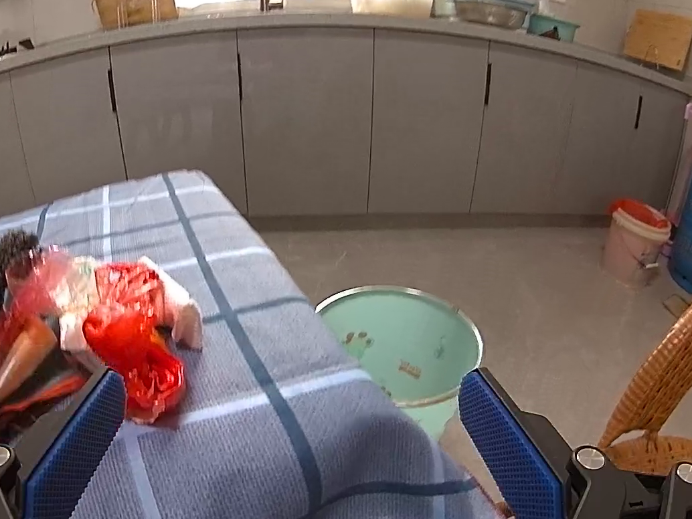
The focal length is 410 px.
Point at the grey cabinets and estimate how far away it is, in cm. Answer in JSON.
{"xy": [304, 118], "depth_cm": 128.1}
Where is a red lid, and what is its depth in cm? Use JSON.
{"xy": [642, 213], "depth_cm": 111.6}
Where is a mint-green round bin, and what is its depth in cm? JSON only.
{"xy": [403, 345], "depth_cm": 58.7}
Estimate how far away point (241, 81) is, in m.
1.210
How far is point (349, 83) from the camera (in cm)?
122.0
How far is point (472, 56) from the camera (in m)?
1.156
